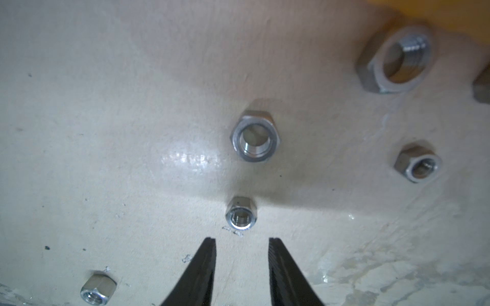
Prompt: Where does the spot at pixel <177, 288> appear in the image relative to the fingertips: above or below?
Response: In the image, the spot at pixel <177, 288> is below the fingertips.

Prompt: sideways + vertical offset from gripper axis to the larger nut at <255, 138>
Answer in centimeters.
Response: Move the gripper 0.7 cm to the right and 4.9 cm up.

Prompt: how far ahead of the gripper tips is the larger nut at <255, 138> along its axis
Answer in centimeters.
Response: The larger nut at <255, 138> is 3.2 cm ahead.

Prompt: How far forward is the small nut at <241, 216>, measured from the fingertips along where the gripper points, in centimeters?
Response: About 2.2 cm.

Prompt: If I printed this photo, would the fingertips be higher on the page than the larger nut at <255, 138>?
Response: No.

